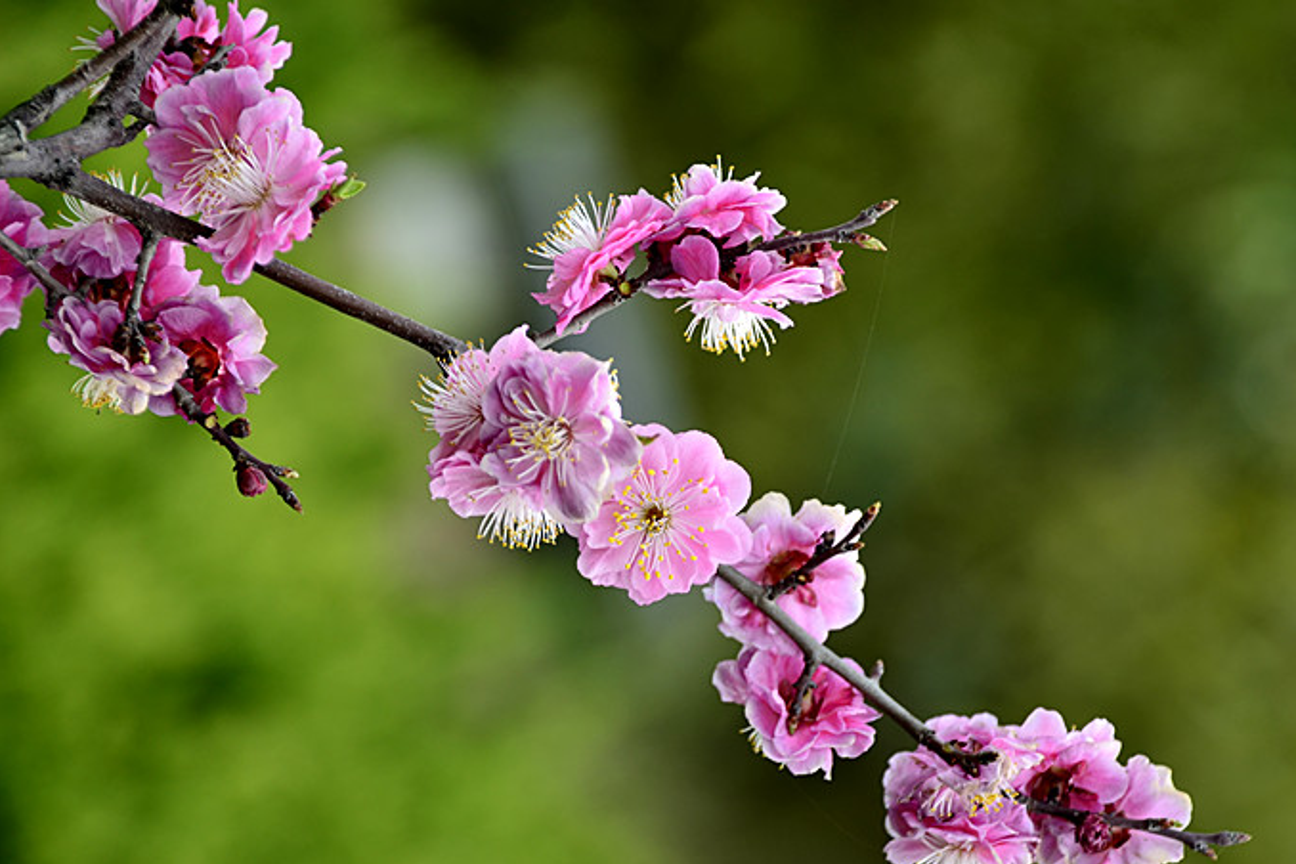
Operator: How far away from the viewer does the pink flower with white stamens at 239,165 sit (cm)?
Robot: 28.5 cm
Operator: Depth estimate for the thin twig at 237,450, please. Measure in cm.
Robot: 29.4 cm
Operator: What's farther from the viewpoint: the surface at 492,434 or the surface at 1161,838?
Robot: The surface at 1161,838
